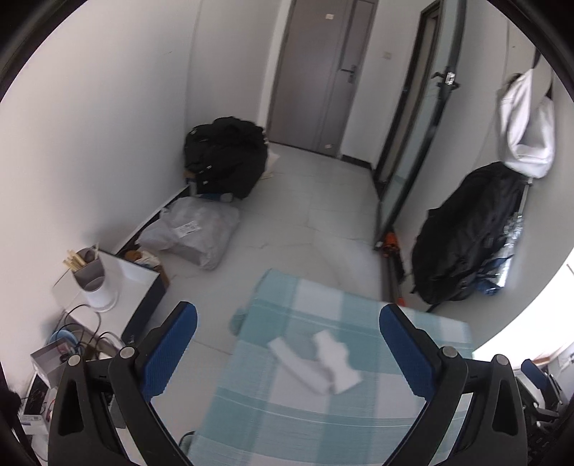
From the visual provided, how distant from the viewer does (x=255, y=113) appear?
76.81 inches

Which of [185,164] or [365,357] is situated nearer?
[365,357]

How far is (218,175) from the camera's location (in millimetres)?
911

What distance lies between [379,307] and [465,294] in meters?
0.391

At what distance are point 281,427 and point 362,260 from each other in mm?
982

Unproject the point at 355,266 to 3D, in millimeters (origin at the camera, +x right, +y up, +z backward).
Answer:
(338, -106, -1037)

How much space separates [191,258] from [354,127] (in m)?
2.043

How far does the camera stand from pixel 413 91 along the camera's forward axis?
130.2 cm

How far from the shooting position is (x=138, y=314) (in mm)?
467

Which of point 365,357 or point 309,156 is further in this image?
point 309,156

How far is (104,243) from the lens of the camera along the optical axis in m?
0.646

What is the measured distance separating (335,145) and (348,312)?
2234 mm

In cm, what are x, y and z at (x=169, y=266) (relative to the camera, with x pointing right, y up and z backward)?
(-48.0, -9.2, -82.3)

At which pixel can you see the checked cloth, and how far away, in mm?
[287,423], 197 mm

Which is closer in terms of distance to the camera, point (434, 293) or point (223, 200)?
point (434, 293)

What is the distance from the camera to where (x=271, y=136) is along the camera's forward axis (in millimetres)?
2258

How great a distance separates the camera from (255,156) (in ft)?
3.333

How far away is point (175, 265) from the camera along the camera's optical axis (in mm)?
839
